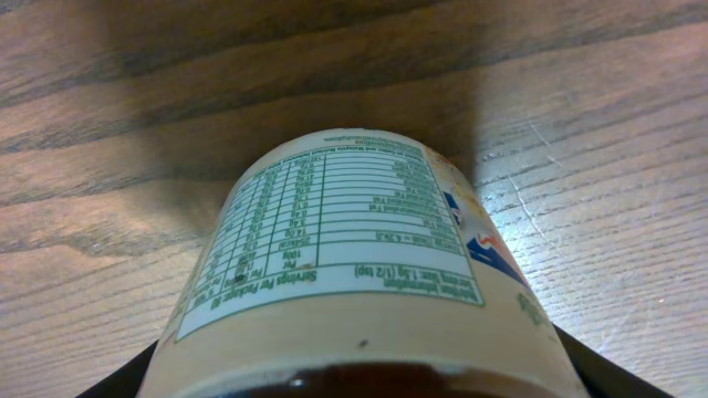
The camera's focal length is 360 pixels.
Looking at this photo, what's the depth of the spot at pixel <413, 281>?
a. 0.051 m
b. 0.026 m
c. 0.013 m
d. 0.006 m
a
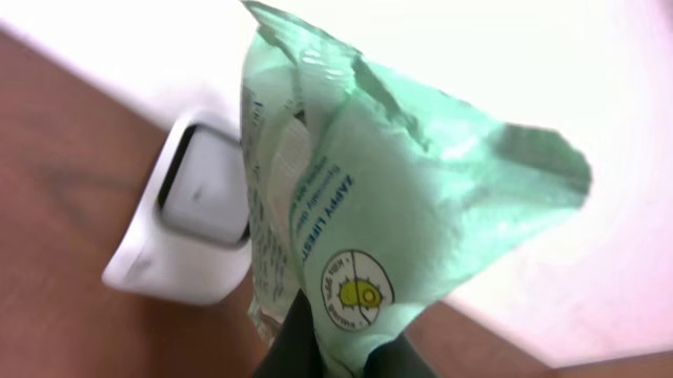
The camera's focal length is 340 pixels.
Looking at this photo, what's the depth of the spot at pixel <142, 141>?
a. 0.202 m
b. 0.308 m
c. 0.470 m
b
